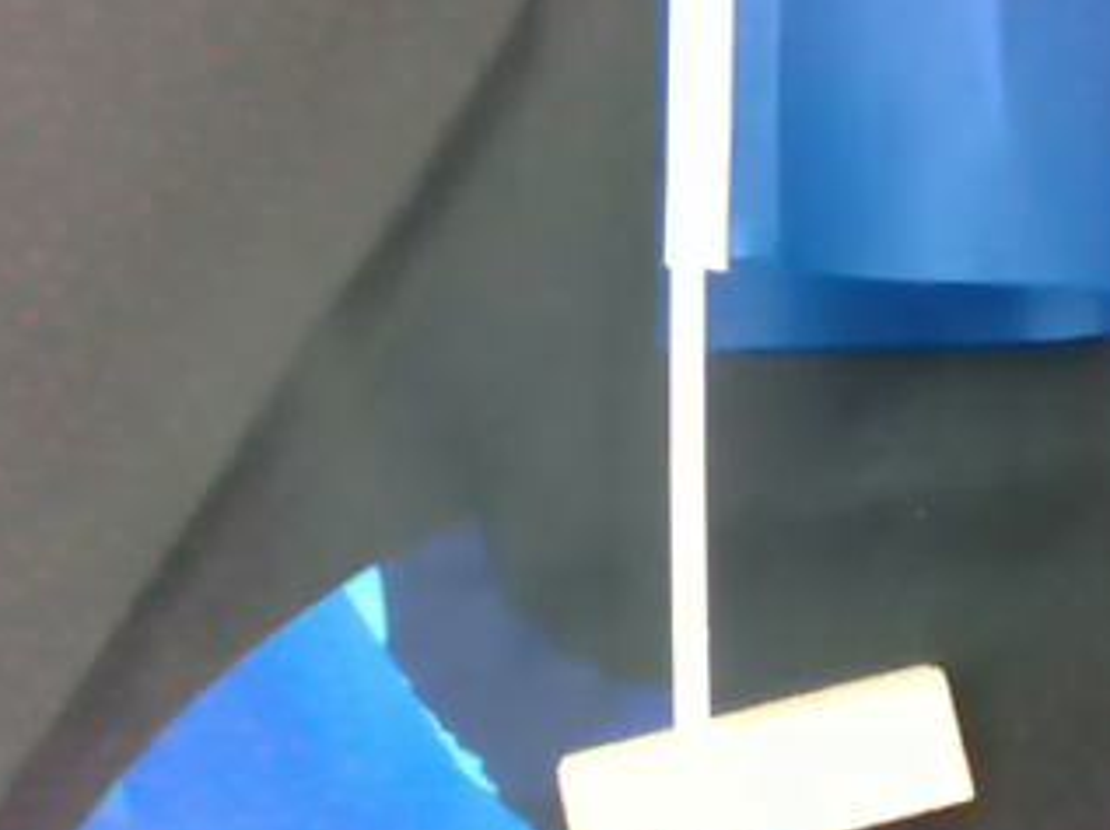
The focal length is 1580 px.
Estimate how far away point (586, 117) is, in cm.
31.1
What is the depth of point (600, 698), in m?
0.307
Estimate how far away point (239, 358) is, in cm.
30.6
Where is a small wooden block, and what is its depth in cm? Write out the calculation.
Pixel: (824, 765)
Edge pixels: (569, 828), (956, 731)
Size in pixels = √((956 - 569)² + (828 - 731)²) = 399 px
True size ≈ 7.5 cm
Depth = focal length · true size / size in pixels = 1580 · 7.5 / 399 = 29.7 cm
